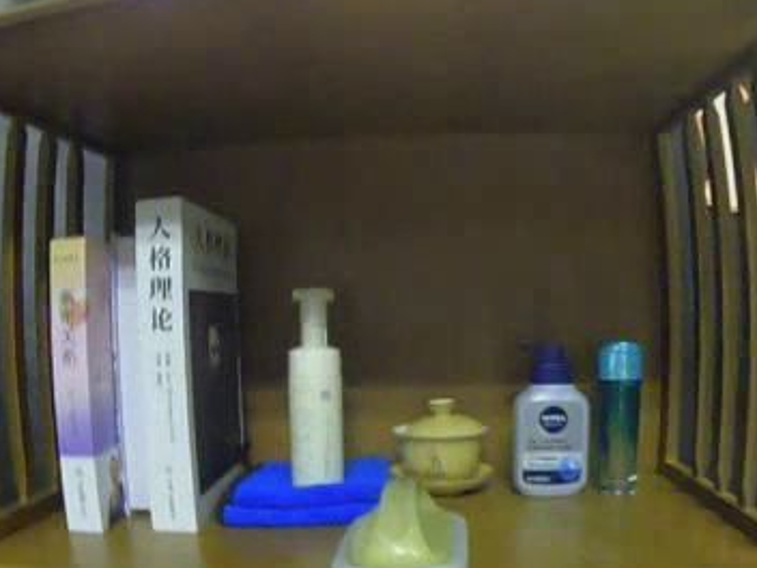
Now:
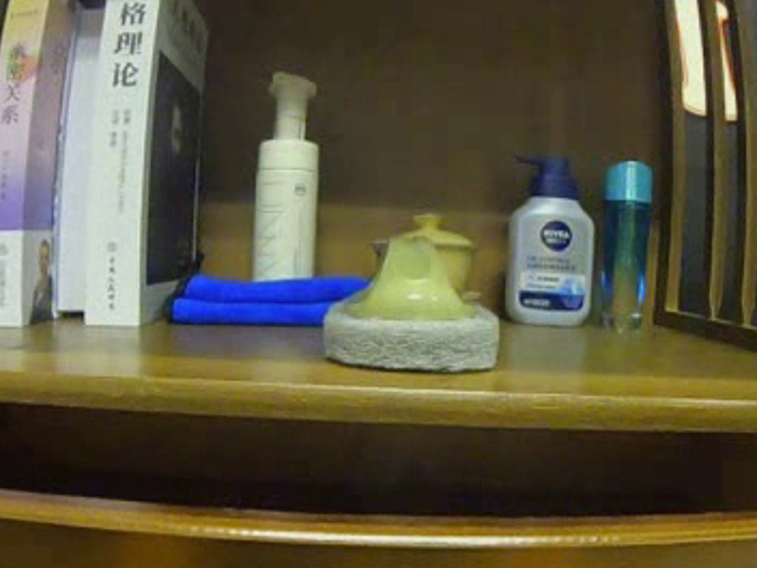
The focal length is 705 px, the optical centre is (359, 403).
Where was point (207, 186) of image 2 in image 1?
[247, 375]
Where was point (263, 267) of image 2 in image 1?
[300, 465]
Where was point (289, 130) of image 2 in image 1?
[313, 338]
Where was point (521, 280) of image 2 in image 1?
[523, 461]
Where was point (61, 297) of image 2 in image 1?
[132, 500]
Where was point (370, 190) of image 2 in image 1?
[395, 368]
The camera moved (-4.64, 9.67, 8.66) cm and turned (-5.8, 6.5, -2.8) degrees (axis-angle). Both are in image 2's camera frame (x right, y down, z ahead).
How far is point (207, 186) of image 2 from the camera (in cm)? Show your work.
Match in image 1: (247, 375)
Lens distortion: too large to triangulate
Depth: about 55.4 cm
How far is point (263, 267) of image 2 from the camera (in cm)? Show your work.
Match in image 1: (300, 465)
Lens distortion: too large to triangulate
Depth: about 47.1 cm
